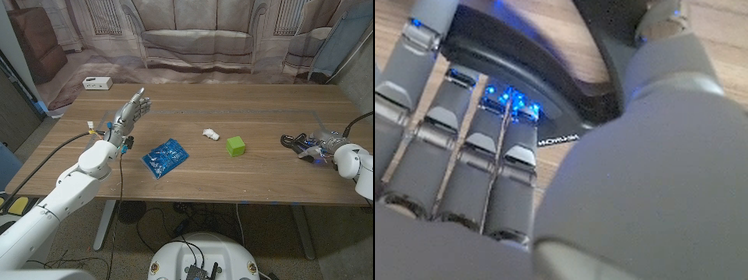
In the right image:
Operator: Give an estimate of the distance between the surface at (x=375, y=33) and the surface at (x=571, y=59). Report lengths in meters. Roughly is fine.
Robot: 0.12 m.
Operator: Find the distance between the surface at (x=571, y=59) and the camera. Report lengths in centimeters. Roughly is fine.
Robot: 18 cm.
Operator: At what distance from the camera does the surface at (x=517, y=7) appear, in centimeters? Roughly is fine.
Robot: 16 cm.
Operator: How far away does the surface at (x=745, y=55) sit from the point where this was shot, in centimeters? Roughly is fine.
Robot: 16 cm.
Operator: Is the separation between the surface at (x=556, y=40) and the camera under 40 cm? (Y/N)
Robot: Y.
